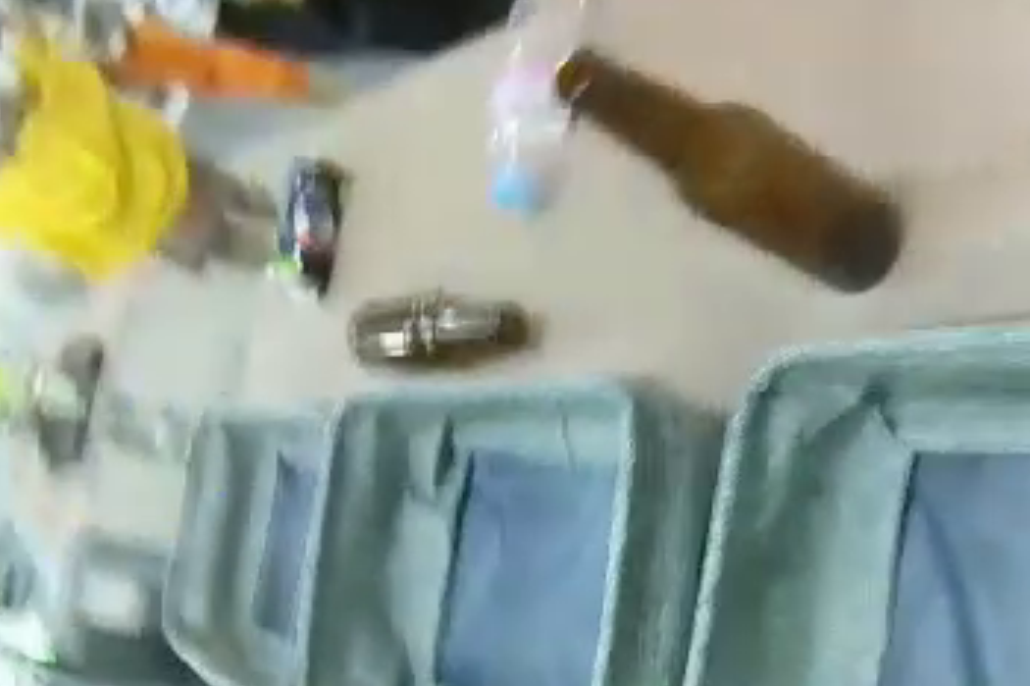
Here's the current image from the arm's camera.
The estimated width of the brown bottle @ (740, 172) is 5.0 centimetres.
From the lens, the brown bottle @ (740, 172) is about 42.5 centimetres away.
